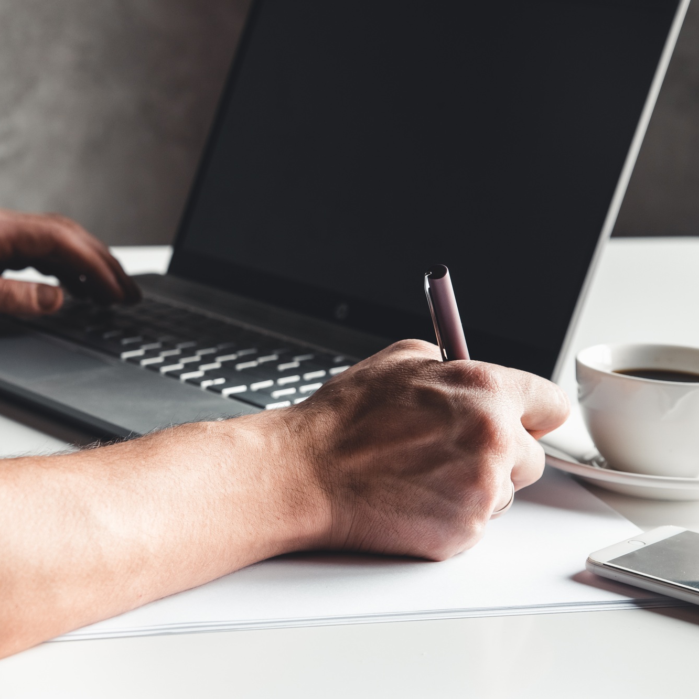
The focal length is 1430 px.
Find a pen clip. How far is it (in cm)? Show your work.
Location: (433, 313)
Opposite edges: (425, 272), (443, 361)
Span in pixels = √((443 - 425)² + (361 - 272)²) = 91 px
Physical span ≈ 3.7 cm
Distance from the camera = focal length · physical span / span in pixels = 1430 · 3.7 / 91 = 58.1 cm
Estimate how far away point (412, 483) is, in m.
0.573
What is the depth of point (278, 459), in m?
0.583
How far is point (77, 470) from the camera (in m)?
0.552
